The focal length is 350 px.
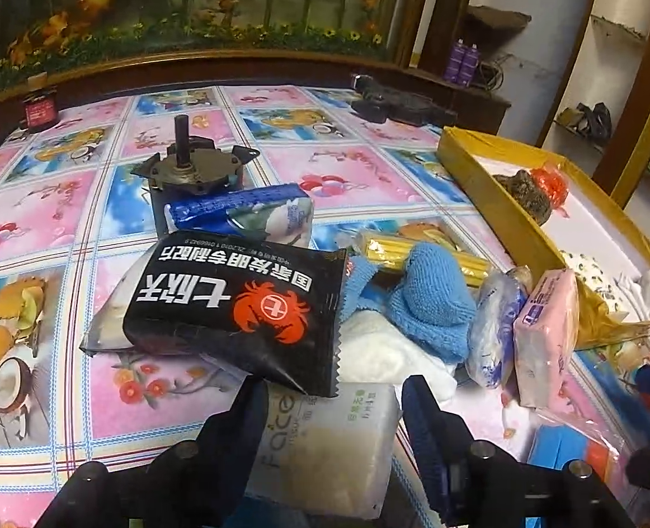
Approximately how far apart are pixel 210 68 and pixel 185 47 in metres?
0.145

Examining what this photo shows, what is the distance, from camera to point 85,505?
0.158 feet

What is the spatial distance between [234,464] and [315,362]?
0.046 m

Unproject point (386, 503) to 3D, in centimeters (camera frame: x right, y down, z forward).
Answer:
(2.5, 9.8, 11.6)

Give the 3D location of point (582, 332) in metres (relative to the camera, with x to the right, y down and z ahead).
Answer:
(0.180, 0.044, 0.189)

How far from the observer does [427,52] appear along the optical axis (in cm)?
142.0

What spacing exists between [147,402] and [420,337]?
128 millimetres

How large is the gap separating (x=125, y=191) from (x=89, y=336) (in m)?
0.161

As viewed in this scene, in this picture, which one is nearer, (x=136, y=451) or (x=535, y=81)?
(x=136, y=451)

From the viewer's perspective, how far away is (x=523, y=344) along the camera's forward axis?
149mm

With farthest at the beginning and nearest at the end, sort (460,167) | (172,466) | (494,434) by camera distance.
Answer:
(460,167), (494,434), (172,466)

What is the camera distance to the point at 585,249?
1.019 ft

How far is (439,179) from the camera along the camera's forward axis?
0.368 m

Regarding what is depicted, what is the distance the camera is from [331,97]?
57.0cm

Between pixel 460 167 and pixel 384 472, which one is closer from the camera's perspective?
pixel 384 472

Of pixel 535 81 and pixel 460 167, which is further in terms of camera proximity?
pixel 535 81

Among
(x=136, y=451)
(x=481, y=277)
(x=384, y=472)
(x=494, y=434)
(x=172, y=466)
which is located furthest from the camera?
(x=481, y=277)

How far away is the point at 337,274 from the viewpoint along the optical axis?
13.8 cm

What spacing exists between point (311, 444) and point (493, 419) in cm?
11.0

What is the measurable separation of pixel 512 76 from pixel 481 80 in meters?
0.203

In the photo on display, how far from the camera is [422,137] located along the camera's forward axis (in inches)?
19.10

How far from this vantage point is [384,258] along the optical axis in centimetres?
18.4

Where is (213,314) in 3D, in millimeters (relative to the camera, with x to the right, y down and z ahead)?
(-40, 18, 118)
